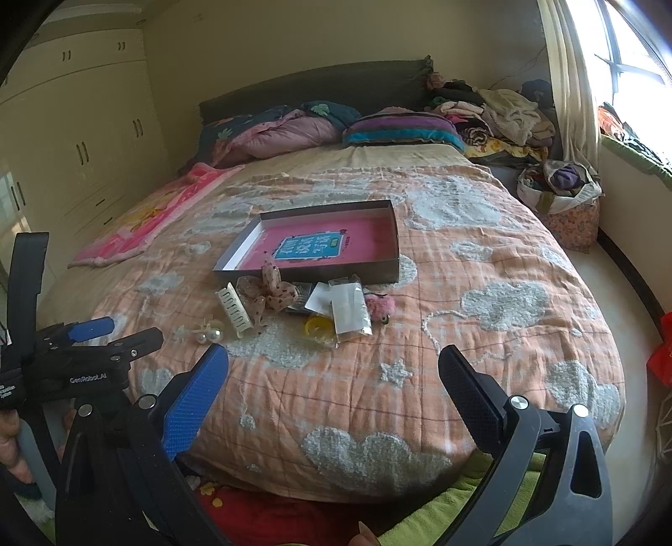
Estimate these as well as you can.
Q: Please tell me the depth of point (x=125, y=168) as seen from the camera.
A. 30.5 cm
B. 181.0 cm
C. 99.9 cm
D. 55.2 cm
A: B
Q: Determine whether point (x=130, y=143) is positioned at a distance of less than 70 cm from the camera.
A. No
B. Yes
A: A
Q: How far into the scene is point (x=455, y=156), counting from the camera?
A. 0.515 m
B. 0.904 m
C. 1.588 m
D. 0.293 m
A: B
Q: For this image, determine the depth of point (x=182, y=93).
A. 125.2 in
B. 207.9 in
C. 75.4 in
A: C
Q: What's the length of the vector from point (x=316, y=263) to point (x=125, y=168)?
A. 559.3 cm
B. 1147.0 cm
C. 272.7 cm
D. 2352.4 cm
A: C
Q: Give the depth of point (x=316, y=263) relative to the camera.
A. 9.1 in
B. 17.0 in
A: B
